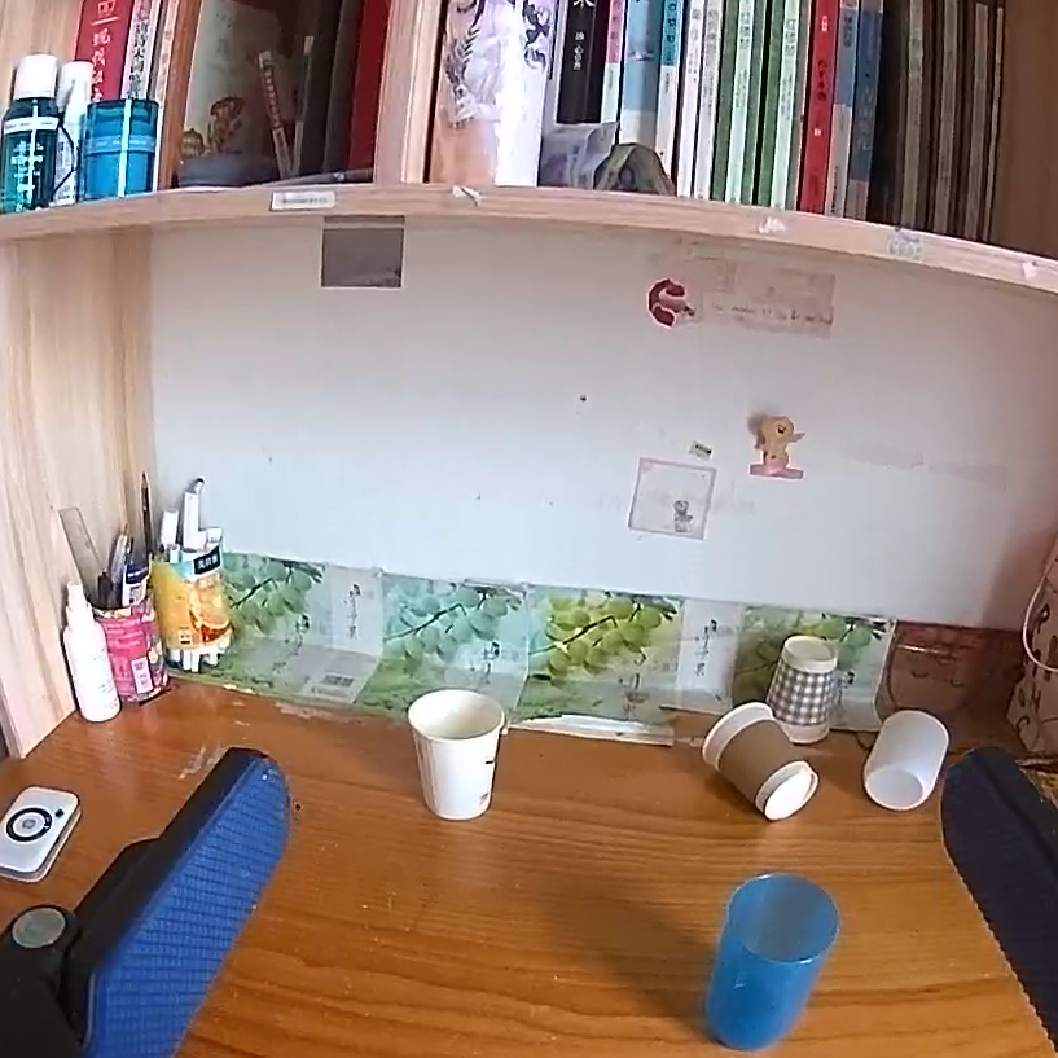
[request] If a bug swapped left and right in a detector, which object would it wrongly call the left one, the white paper cup at (457, 754) or the blue plastic cup at (771, 961)?
A) the white paper cup B) the blue plastic cup
[reply] B
[request] After turning the printed photo 360 degrees, which side of the small white bottle at (91, 657) is the white paper cup at (457, 754) on, left or right?
A) right B) left
[reply] A
[request] Which edge should a side-to-side scan start from, right or left, if the small white bottle at (91, 657) is meant to come after the blue plastic cup at (771, 961)?
A) right B) left
[reply] A
[request] Is the brown paper cup at (762, 758) neither right of the centre nor in the exact middle of the photo?
A) no B) yes
[reply] A
